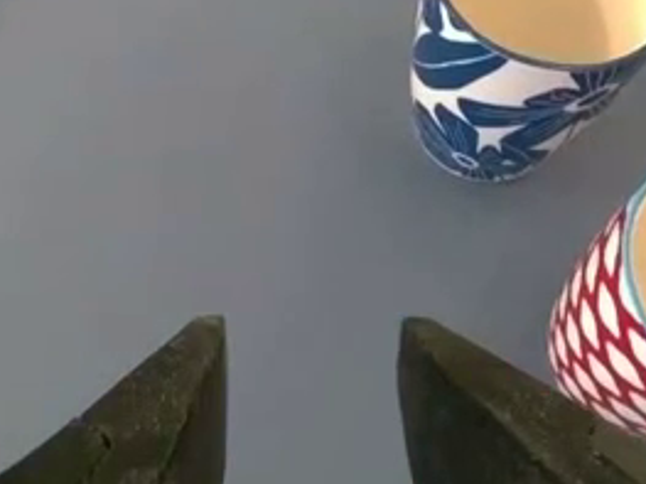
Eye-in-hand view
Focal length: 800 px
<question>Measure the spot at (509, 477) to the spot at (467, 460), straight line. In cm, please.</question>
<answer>0.9</answer>
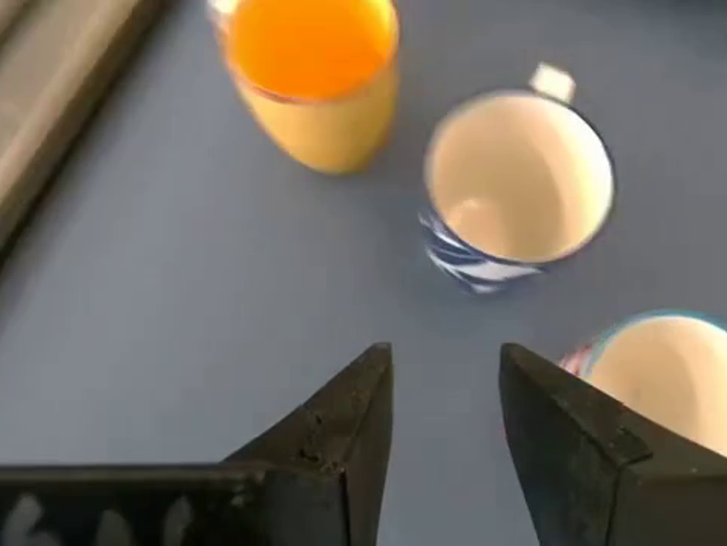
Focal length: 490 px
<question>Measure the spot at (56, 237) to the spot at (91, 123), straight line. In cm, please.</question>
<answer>8.2</answer>
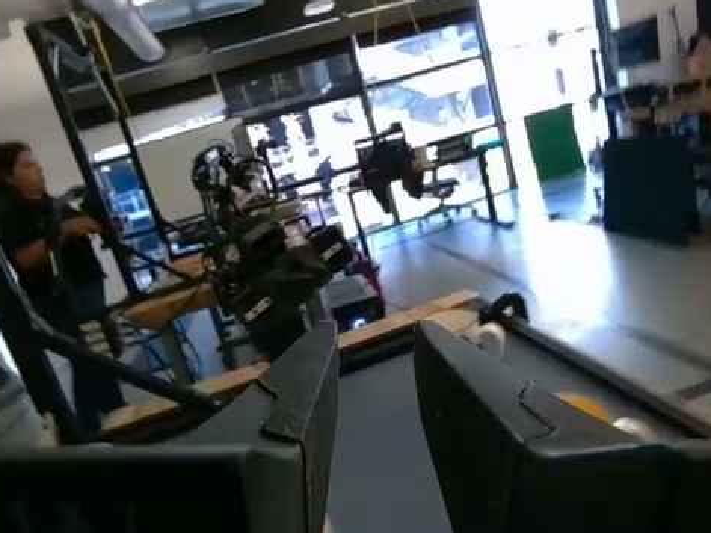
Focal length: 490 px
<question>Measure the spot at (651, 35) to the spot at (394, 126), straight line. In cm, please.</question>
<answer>170.8</answer>
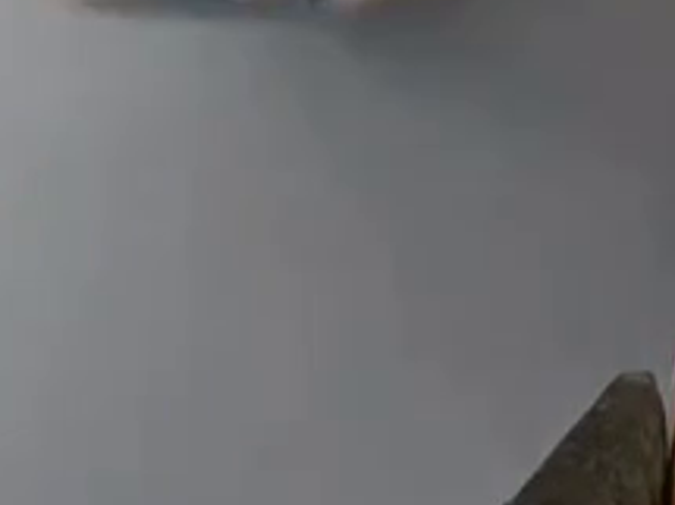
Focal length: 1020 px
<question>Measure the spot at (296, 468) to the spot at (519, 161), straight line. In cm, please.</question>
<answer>7.2</answer>
